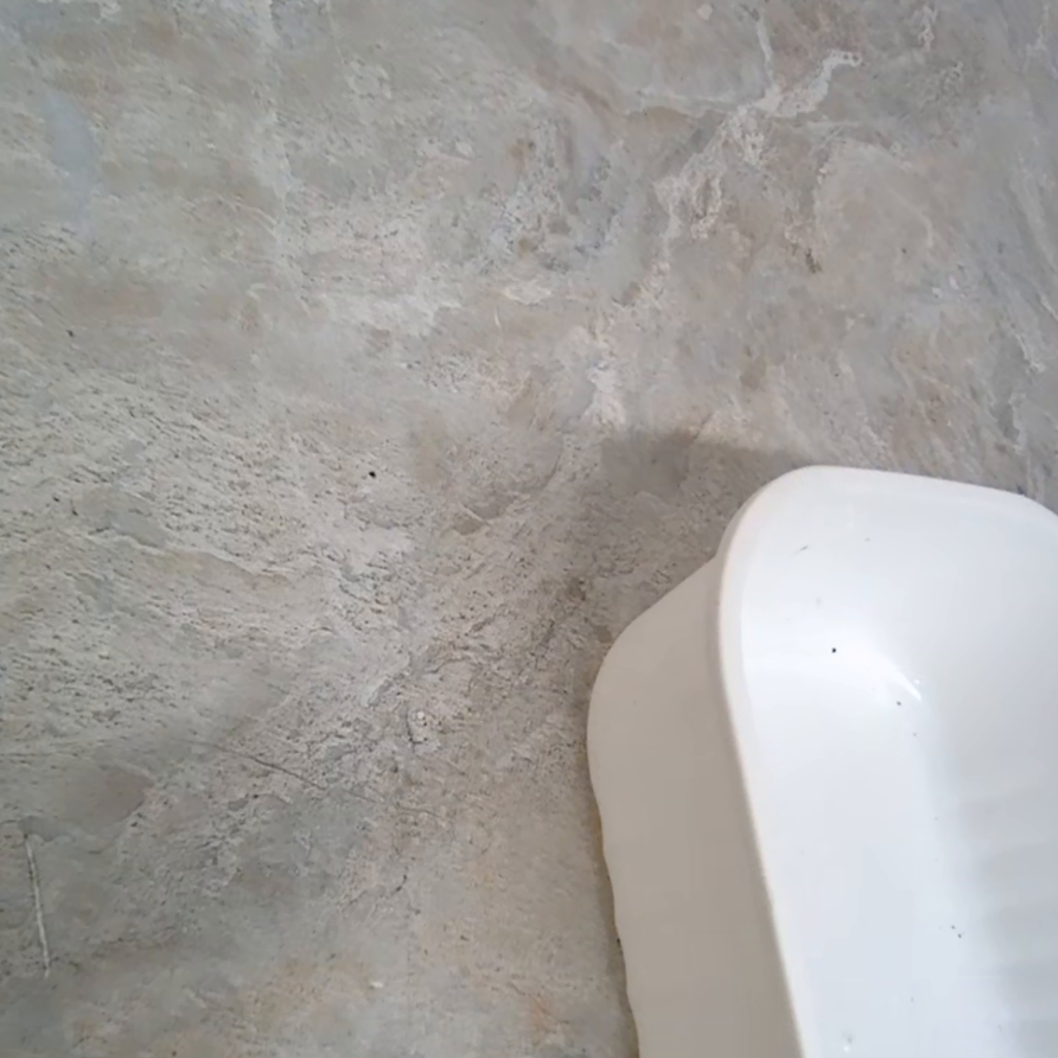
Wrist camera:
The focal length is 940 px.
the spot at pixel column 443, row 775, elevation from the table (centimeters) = 0.0
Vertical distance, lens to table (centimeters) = 19.2
